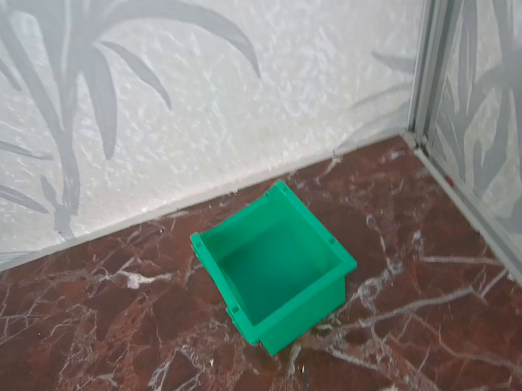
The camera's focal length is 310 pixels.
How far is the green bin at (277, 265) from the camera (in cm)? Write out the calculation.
Real size ≈ 16.4 cm
Edges: (235, 214), (317, 322)
Size in pixels = √((317 − 235)² + (322 − 214)²) = 136 px
Depth = focal length × real size / size in pixels = 310 × 16.4 / 136 = 37.4 cm
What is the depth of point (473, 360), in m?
0.305
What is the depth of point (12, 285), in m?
0.466
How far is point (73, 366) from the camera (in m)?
0.376
